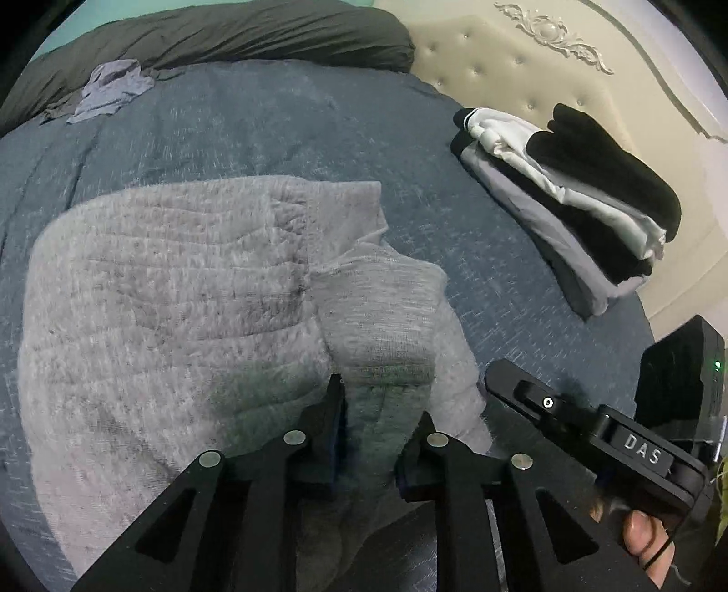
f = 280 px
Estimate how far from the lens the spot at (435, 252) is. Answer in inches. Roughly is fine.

10 in

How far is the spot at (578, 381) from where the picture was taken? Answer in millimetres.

223 mm

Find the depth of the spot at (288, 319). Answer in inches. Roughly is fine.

5 in

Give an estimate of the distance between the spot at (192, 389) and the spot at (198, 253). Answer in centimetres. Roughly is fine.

7 cm

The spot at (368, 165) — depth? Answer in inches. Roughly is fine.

12 in

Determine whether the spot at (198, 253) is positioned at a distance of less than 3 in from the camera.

no

